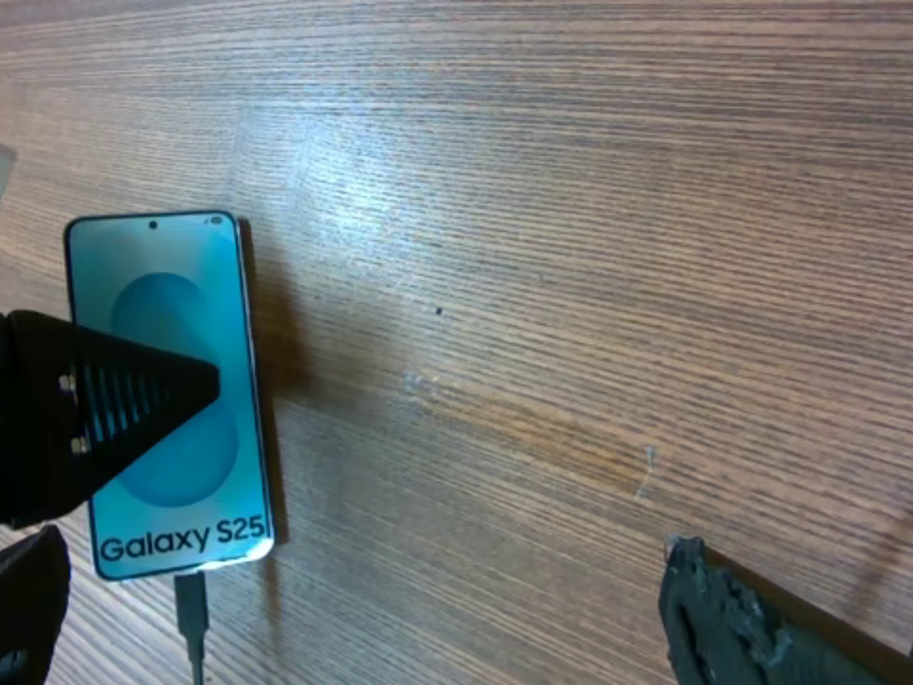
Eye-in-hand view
How far left or right should I steer the arm to line up with the phone? (in cm) Tell me briefly. Compared with the fingertips, the phone sits off to the side by 7.3 cm left.
